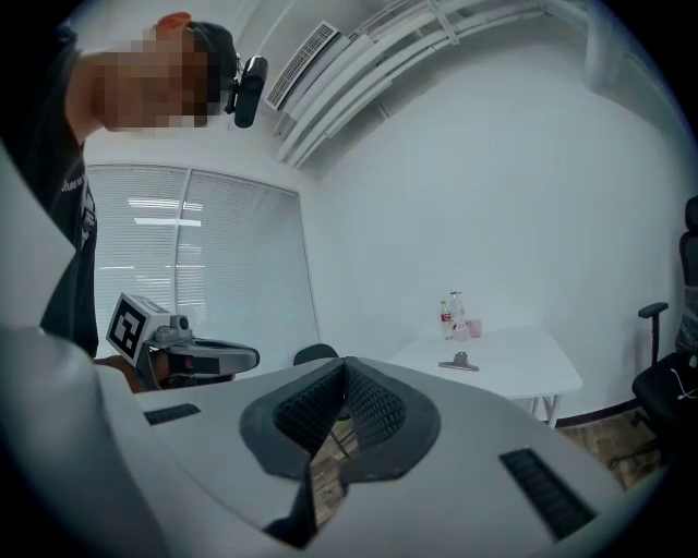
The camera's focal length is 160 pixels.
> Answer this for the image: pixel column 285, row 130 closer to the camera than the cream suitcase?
I don't see the cream suitcase anywhere in the frame.
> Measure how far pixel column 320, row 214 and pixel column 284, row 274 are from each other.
Estimated: 0.84 m.
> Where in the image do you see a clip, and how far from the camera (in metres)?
column 458, row 362, 0.58 m
